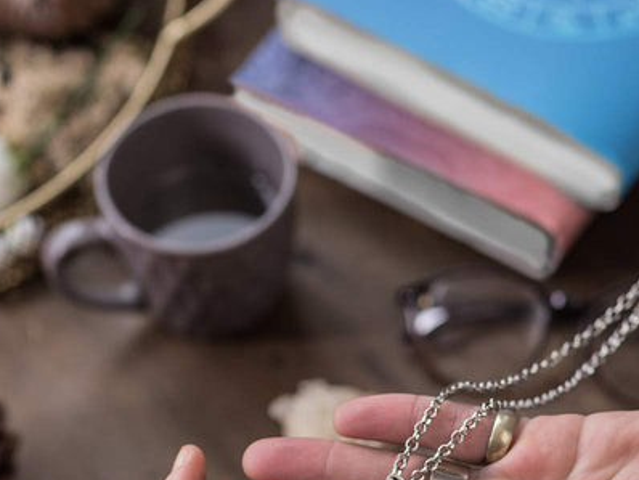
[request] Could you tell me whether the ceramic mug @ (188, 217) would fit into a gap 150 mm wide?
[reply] yes
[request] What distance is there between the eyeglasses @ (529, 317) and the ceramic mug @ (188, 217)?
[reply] Estimated: 159 mm.
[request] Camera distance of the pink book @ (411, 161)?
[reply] It's roughly 963 mm from the lens.
